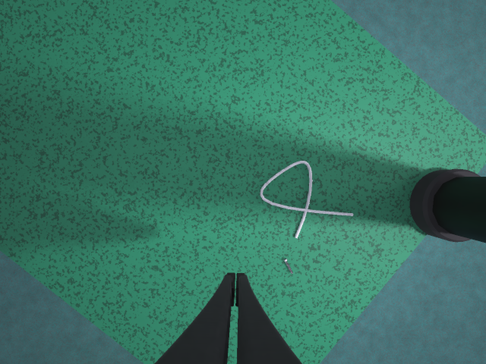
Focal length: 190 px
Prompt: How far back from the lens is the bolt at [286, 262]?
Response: 9.4 in

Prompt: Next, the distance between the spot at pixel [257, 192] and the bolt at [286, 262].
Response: 3.8 in

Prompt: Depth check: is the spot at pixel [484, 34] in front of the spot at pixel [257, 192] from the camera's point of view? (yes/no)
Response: No

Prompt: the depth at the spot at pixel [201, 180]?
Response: 9.4 in

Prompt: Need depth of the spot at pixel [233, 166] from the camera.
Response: 9.4 in

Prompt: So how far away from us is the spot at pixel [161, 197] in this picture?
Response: 9.4 in

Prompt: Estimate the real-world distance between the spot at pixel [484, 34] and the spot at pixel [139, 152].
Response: 75.1 in

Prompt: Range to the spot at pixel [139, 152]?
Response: 9.3 in

